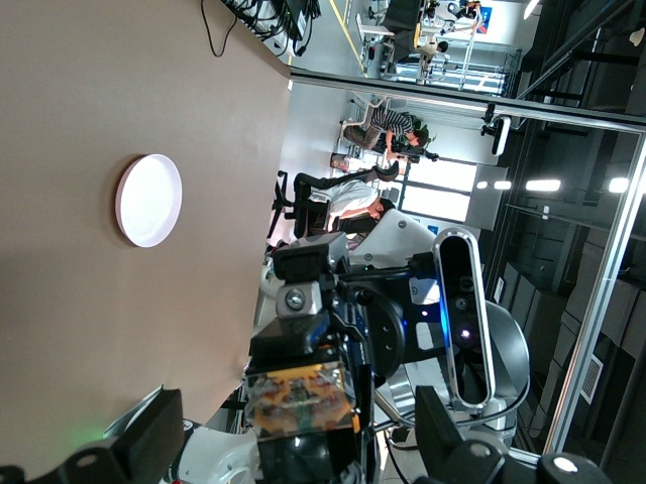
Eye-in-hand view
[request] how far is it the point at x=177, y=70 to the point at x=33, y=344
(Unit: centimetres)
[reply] Close to 55.5 centimetres.
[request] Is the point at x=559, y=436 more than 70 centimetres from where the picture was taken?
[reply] yes
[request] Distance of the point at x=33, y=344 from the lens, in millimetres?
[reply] About 591 millimetres.
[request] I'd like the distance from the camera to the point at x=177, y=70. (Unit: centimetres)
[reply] Close to 77.5 centimetres.
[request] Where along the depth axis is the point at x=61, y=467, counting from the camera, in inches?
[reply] 4.0 inches, roughly.
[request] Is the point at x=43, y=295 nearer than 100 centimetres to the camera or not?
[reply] yes
